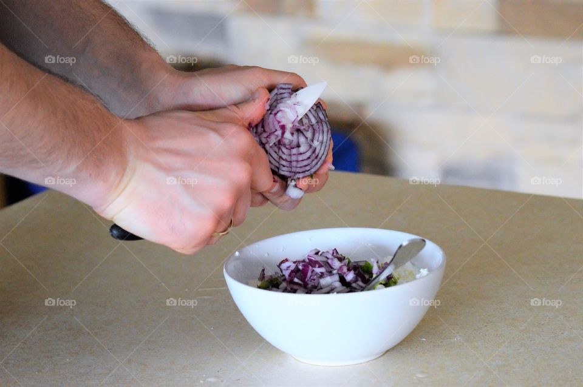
the white ceramic bowl at (333, 313) distance from lens:
26.9 inches.
camera depth of the spoon at (398, 259):
29.1 inches.
depth reading for the halved red onion at (293, 135):
33.5 inches.
depth to the knife at (302, 109):
33.3 inches.
depth reading for the surface at (11, 150):
26.8 inches.
farthest of the surface at (129, 108) and the surface at (562, 315):
The surface at (129, 108).
the surface at (579, 286) distance from viewpoint:
32.7 inches.
direct distance the spoon at (398, 259)–the white ceramic bowl at (333, 313):
3.2 inches.
